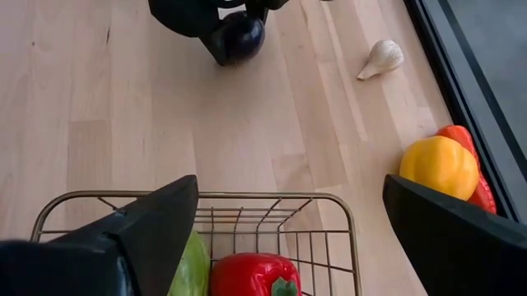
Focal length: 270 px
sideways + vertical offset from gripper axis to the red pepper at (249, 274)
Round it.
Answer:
Left by 1 in; down by 5 in.
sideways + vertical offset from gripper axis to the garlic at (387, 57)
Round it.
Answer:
Right by 6 in; up by 2 in.
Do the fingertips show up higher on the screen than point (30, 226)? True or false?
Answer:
True.
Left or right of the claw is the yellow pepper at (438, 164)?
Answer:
Right.
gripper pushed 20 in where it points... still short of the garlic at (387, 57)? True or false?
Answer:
False.
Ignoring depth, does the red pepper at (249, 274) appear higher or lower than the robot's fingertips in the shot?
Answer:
Lower.
